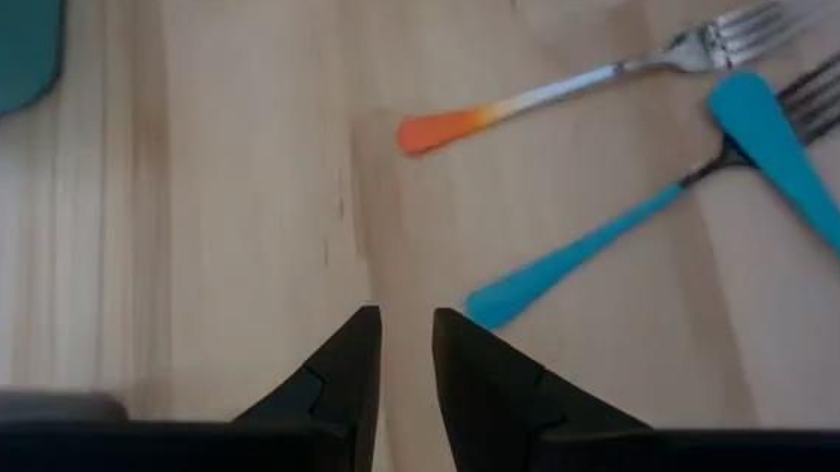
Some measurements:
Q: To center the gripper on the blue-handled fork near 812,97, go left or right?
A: right
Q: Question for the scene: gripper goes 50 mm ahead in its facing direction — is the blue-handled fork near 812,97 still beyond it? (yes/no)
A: Yes.
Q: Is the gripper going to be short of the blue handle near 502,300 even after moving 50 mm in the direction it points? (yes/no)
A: Yes.
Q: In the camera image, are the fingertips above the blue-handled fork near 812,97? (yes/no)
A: No.
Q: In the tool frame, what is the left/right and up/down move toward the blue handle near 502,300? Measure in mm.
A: 45 right, 33 down
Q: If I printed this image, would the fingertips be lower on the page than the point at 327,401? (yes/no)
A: No.
